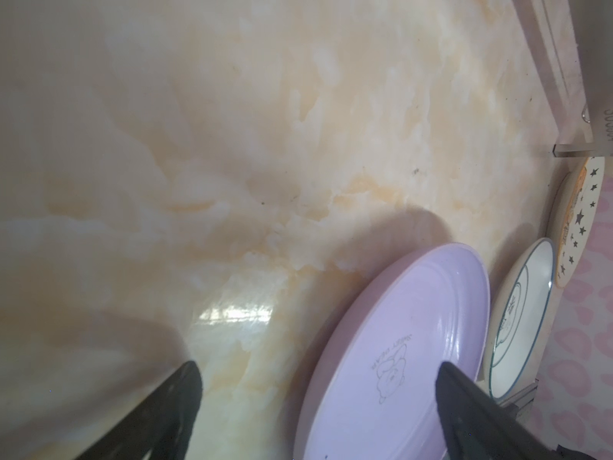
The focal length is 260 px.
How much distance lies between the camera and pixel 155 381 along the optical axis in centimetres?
9.9

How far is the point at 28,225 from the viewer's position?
7.2 centimetres

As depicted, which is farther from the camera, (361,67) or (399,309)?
(399,309)

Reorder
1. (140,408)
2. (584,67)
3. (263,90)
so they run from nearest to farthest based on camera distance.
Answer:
(140,408)
(263,90)
(584,67)

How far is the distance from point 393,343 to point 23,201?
7.74 inches

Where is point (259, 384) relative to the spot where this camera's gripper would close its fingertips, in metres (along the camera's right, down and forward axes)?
(-0.025, 0.019, 0.032)

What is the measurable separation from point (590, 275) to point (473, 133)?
0.679 m

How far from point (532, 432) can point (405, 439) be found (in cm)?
67.3

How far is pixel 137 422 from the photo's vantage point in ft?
0.224

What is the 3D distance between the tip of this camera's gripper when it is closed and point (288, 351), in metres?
0.041

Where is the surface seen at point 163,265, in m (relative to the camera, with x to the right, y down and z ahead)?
(-0.051, 0.012, 0.093)

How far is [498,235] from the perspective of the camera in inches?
10.66

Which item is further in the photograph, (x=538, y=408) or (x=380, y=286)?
(x=538, y=408)

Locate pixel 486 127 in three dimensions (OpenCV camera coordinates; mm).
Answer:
(152, -81, 211)

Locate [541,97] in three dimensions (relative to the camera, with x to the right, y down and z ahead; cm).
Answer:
(25.3, -13.4, 26.8)

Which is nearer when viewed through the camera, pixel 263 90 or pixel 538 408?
pixel 263 90

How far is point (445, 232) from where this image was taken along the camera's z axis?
0.668ft

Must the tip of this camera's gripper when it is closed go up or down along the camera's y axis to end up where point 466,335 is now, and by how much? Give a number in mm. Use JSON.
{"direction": "down", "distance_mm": 37}

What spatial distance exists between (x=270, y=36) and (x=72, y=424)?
14.4 centimetres

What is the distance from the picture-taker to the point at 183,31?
8.4 cm

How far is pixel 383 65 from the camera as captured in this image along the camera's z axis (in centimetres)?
13.4

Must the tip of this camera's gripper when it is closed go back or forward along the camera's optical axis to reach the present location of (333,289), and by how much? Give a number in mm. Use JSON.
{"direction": "forward", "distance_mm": 49}

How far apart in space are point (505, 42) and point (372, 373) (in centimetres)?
26.3

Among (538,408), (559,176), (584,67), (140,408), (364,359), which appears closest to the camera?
(140,408)

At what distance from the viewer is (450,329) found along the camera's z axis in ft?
0.732

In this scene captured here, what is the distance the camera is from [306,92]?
112mm

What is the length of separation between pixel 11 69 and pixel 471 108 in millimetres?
241
